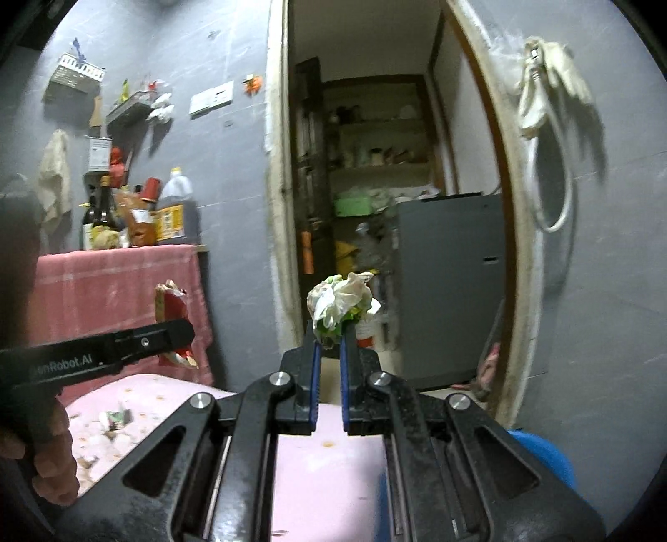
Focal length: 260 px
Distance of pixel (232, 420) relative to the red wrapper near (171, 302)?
112 millimetres.
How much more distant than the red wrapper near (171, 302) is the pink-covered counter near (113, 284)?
223 millimetres.
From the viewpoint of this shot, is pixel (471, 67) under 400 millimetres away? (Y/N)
N.
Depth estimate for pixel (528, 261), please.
568 millimetres.
